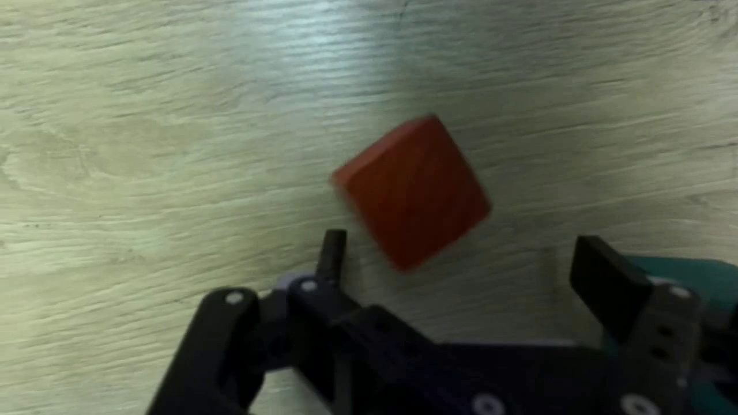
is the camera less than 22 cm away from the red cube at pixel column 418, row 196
Yes
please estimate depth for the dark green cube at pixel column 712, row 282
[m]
That's 0.155 m.
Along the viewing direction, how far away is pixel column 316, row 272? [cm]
Its depth is about 13.2 cm.
